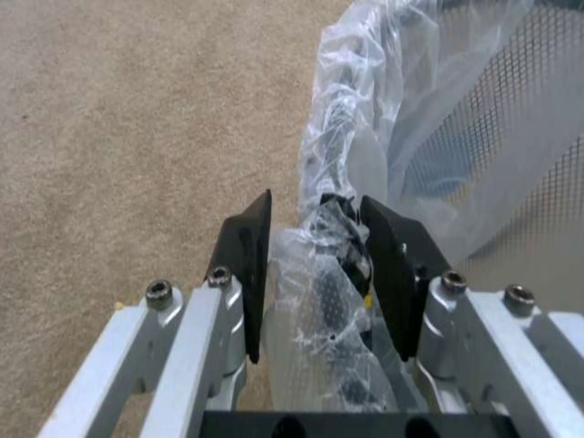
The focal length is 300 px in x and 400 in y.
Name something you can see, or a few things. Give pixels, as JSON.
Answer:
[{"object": "trash bin", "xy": [340, 152]}]

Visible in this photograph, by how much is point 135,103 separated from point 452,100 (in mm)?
429

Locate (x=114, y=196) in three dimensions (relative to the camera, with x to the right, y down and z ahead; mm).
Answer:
(-229, -24, 375)

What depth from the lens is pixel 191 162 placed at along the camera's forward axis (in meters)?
0.41

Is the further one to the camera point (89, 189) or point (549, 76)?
point (89, 189)

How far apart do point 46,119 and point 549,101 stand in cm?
55.3

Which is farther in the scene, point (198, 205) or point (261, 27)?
point (261, 27)

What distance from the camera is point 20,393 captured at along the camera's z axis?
0.913 ft

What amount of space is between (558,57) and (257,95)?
0.38 m

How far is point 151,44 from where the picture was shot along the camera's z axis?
49.1cm

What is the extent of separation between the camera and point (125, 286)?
0.33 m

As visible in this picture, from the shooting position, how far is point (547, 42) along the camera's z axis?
0.15 meters

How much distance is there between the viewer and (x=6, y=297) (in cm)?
31.2

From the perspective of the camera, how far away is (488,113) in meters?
0.18

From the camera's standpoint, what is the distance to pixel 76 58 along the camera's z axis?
461 mm

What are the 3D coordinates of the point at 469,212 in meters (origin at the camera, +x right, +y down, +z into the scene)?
(0.128, -0.005, 0.213)

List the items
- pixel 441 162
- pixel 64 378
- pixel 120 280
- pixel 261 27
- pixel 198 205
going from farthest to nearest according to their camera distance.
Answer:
1. pixel 261 27
2. pixel 198 205
3. pixel 120 280
4. pixel 64 378
5. pixel 441 162

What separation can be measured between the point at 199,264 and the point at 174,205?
75mm
